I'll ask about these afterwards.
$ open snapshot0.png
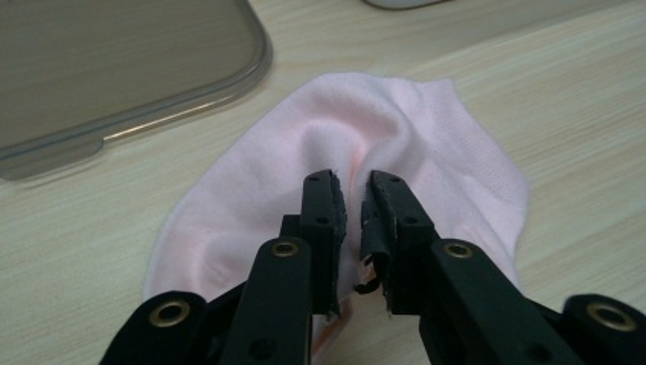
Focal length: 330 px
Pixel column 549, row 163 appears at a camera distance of 15.9 centimeters.
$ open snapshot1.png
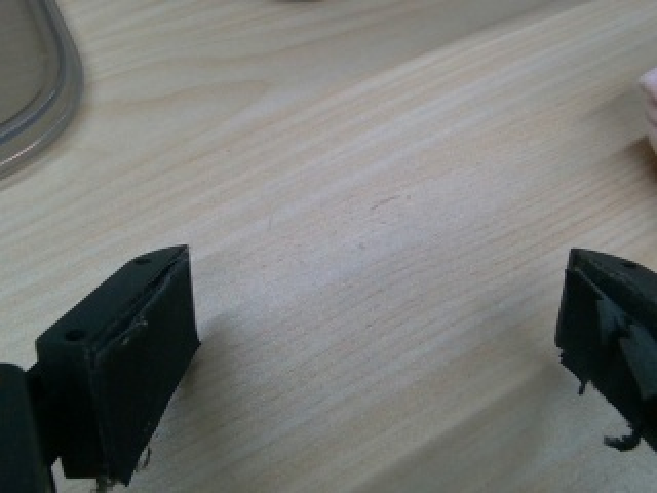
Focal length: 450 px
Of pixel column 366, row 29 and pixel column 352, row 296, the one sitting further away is pixel column 366, row 29.
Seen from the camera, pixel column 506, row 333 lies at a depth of 10.5 centimeters.
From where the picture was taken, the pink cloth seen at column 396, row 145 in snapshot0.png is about 11.9 centimeters away.
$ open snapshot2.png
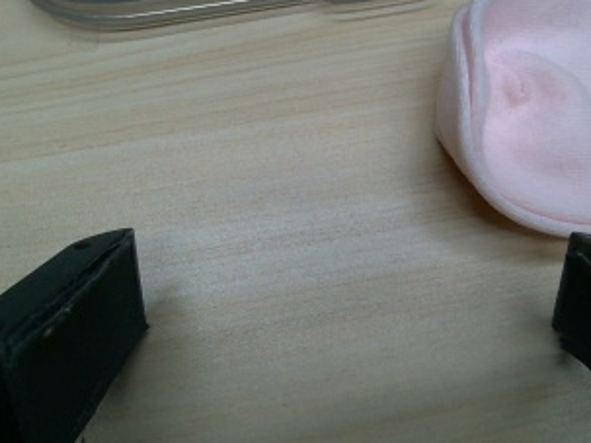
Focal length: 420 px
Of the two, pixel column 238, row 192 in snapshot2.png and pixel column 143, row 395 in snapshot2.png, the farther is pixel column 238, row 192 in snapshot2.png.
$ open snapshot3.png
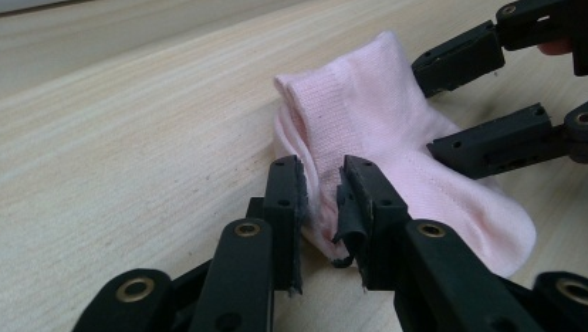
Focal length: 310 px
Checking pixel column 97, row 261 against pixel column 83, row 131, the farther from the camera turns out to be pixel column 83, row 131.
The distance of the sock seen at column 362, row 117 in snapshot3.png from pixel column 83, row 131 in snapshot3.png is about 10.4 centimeters.
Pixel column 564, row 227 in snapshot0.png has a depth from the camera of 14.3 centimeters.
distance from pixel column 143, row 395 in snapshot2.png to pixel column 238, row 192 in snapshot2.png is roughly 5.3 centimeters
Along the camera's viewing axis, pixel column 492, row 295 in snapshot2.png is 9.8 centimeters out.
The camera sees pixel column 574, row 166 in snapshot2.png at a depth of 10.3 centimeters.
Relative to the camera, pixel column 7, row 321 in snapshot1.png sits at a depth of 10.7 centimeters.
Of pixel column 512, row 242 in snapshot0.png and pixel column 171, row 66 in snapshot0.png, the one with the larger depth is pixel column 171, row 66 in snapshot0.png.
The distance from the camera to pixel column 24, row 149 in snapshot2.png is 12.2 centimeters.
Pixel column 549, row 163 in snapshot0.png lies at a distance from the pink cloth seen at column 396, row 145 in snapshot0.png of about 9.2 centimeters.
